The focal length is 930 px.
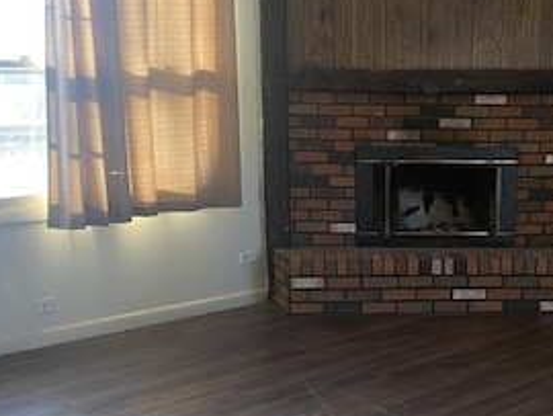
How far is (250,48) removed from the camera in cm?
549

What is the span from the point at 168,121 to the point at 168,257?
29.7 inches

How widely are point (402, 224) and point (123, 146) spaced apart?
1.76 m

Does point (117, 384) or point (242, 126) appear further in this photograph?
point (242, 126)

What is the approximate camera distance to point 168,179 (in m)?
5.09

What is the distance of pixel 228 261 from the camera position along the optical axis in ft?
18.1

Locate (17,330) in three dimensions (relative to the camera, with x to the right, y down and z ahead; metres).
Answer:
(-1.24, 0.60, 4.69)

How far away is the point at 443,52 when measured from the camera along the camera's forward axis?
5.42 m

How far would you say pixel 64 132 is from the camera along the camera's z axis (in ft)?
15.3

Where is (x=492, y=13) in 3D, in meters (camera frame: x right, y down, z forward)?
(1.27, -1.15, 5.39)

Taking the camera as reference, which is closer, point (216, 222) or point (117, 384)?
point (117, 384)

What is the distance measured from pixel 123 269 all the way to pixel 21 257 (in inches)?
22.7

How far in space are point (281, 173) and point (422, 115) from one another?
0.91 meters

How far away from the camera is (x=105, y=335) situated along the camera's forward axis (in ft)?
16.3

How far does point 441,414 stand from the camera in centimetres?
364

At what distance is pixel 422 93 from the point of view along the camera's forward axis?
548 cm

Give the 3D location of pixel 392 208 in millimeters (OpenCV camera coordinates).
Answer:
(705, 0, 5603)

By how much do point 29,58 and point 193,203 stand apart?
44.1 inches

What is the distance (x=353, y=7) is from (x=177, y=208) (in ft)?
5.10

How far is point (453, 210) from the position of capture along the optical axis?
18.5 ft
